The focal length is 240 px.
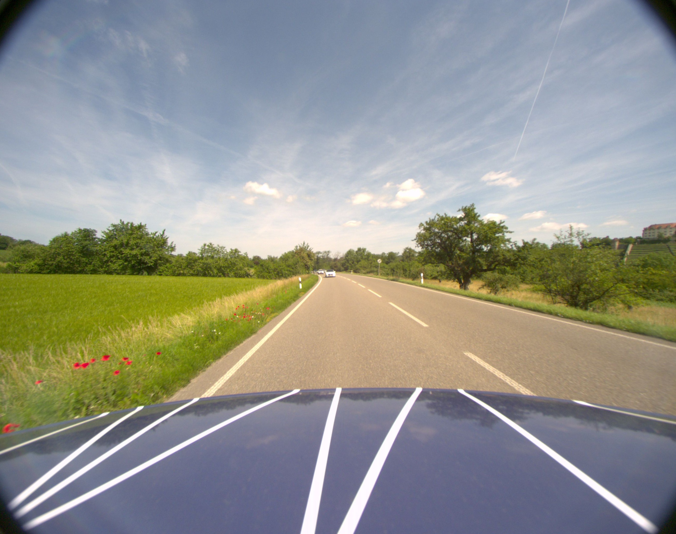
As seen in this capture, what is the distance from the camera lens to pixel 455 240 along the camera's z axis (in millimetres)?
22787

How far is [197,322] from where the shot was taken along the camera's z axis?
393 inches

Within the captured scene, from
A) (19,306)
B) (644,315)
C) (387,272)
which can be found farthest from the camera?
(387,272)

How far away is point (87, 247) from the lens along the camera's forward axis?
116 feet

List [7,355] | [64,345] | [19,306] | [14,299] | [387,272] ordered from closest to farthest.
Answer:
[7,355], [64,345], [19,306], [14,299], [387,272]

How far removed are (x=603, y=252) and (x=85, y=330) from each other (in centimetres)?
2474

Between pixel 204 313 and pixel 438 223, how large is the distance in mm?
21881

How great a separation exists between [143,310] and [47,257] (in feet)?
123

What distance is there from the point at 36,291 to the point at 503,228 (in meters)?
35.2

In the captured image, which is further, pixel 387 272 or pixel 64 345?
pixel 387 272

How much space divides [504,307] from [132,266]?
49.4m

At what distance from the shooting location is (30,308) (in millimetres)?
11782

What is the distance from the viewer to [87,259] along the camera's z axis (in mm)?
35725

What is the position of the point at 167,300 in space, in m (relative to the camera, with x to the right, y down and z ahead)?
(-11.02, 1.98, 15.19)

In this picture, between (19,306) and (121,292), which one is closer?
(19,306)

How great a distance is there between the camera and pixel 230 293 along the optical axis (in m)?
19.5

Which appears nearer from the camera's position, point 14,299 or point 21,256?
point 14,299

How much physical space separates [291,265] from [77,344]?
46.2 metres

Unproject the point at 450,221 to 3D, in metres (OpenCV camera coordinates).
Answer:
(9.98, -4.34, 21.38)

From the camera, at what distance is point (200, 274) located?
142ft

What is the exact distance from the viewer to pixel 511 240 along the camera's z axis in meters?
19.3

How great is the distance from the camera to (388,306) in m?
9.73

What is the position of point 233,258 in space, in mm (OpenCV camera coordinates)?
(-20743, -2182, 46603)
